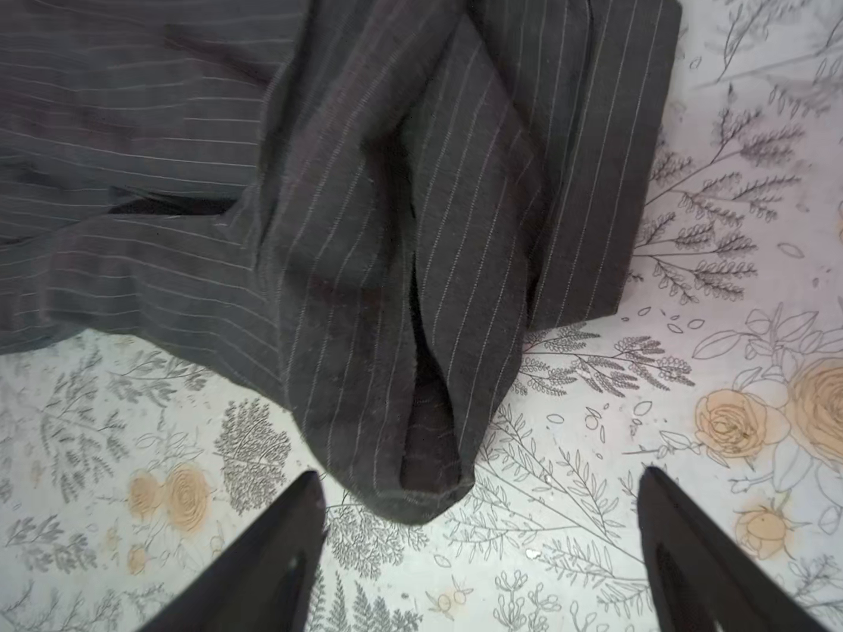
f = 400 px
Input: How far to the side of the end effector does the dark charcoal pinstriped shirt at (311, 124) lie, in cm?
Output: Best guess: 7.9 centimeters to the left.
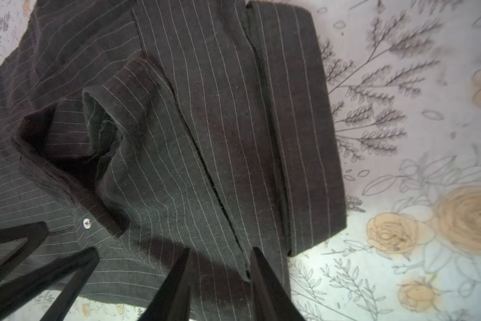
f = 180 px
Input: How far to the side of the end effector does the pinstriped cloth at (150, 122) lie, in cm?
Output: Best guess: 5.7 centimeters to the left.
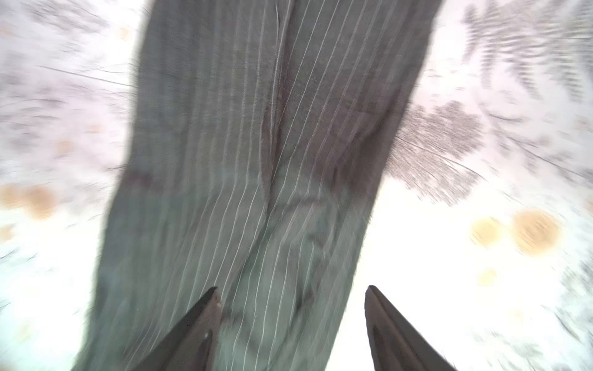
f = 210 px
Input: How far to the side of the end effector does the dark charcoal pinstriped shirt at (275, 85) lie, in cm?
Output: Best guess: 1.5 centimeters to the left.
